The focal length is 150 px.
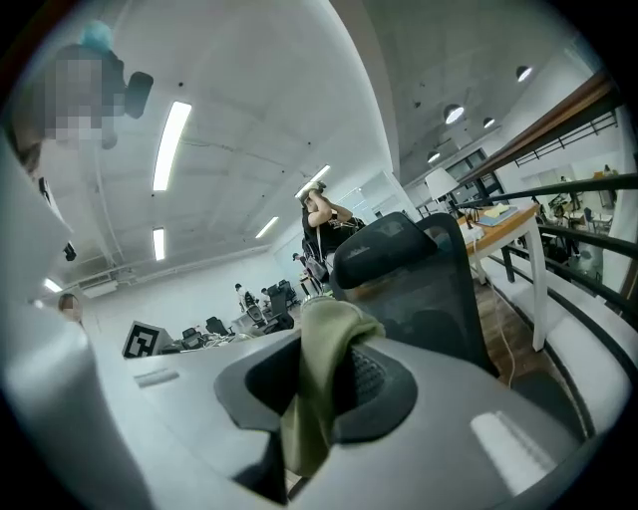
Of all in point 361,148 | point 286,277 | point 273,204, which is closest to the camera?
point 361,148

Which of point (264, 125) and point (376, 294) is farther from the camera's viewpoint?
point (264, 125)

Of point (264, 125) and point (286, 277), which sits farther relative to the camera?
point (286, 277)

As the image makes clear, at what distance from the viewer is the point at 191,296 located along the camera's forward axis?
11.848 ft

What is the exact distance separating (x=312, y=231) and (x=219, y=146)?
2613 mm

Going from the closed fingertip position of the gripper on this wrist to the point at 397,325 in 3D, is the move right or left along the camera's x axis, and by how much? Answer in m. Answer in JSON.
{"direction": "right", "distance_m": 0.258}

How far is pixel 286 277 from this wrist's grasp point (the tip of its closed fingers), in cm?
593.6

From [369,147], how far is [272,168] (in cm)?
272.6

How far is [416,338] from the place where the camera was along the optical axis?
372 mm

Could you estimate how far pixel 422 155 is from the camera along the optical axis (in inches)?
167.59

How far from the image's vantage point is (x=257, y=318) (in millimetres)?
3671

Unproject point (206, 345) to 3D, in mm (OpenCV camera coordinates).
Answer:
(-979, 777, 1037)

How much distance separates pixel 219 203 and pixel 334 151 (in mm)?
3552

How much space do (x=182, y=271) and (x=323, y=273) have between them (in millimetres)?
4798

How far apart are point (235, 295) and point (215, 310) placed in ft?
2.728

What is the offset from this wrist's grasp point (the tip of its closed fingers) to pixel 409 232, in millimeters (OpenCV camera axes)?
(256, -120, 265)

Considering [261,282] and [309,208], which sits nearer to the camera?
[309,208]

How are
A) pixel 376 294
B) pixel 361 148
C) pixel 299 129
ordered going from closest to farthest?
pixel 376 294 → pixel 299 129 → pixel 361 148

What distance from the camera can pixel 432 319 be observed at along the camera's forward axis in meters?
0.351

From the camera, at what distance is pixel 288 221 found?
18.354 ft

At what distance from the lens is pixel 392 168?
338.6cm

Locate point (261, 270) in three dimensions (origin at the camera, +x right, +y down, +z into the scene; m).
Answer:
(-2.225, 0.526, 5.739)

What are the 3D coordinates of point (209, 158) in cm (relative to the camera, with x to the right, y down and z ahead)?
(-208.9, -190.6, 223.2)

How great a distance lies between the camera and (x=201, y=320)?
3.520 m

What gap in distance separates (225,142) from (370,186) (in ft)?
12.662

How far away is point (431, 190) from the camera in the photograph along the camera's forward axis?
0.841 m

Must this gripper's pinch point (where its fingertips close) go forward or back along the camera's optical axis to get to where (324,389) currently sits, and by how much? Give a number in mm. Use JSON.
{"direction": "back", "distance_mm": 35}
